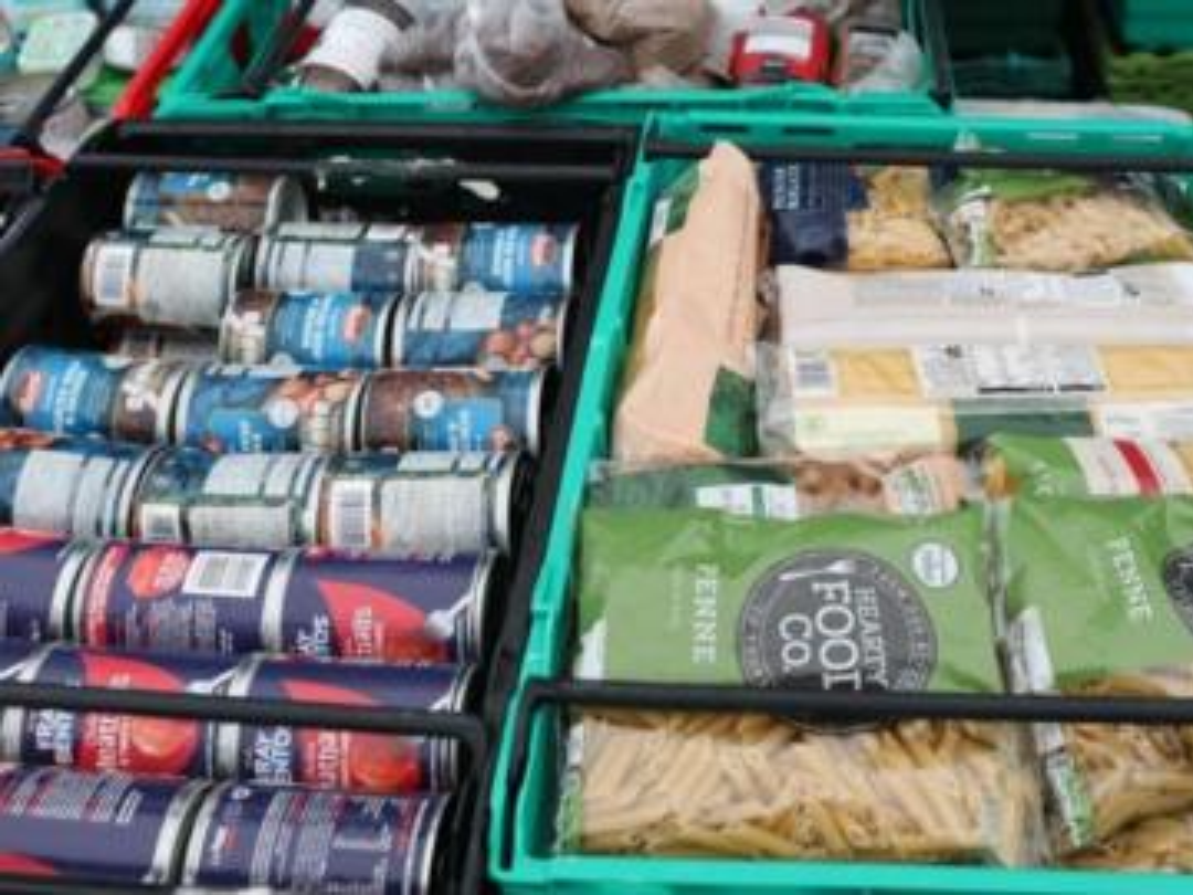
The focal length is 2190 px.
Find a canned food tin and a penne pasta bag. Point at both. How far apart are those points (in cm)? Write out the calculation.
Canned food tin: at (346, 744), depth ≈ 105.3 cm
Penne pasta bag: at (803, 644), depth ≈ 103.4 cm
Offset in the image plane ≈ 22.5 cm
Depth offset = 105.3 − 103.4 = 1.9 cm
Total distance = √(offset in the image plane² + depth offset²) = √(22.5² + 1.9²) = 22.6 cm
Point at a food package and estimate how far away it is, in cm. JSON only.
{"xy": [989, 396], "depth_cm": 120.7}
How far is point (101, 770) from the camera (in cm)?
105.7
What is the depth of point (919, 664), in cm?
103.0
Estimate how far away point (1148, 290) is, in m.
1.29
